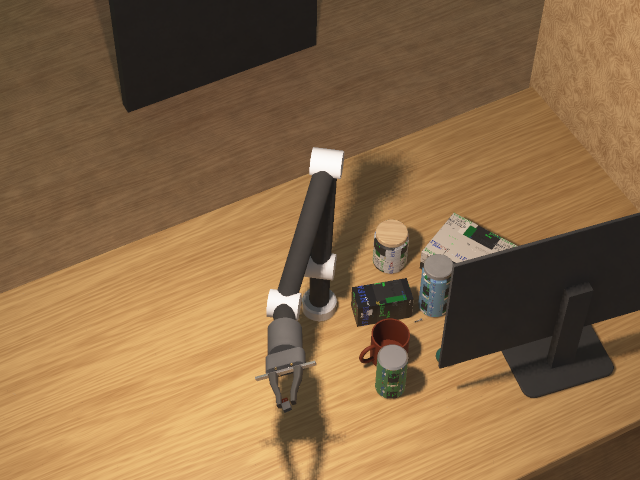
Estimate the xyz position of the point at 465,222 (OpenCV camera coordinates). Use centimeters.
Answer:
(34.1, -4.1, 335.0)

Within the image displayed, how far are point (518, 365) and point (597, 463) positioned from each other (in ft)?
2.497

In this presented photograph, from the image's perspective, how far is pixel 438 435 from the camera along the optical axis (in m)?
3.068

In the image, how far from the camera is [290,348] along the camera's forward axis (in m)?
2.864

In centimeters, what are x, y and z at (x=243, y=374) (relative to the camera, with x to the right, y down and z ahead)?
(-16.9, 29.7, 315.8)

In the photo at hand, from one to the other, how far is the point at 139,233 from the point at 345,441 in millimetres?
1413

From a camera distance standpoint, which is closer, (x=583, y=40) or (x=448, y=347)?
(x=448, y=347)

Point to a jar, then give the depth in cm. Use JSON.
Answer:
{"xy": [390, 246], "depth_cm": 325.5}

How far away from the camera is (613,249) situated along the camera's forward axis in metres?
2.921

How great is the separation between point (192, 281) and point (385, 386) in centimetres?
54.0

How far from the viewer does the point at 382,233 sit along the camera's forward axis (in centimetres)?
326.6

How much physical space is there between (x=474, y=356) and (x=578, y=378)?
0.261 m

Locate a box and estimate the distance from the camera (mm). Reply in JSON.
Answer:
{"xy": [381, 301], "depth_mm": 3196}

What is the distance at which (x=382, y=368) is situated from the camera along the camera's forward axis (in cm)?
304.0

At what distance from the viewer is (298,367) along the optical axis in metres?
2.828

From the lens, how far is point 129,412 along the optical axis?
10.149 ft

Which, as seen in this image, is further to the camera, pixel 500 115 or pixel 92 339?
pixel 500 115

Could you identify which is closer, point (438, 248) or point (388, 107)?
point (438, 248)

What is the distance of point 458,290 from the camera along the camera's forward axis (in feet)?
9.317
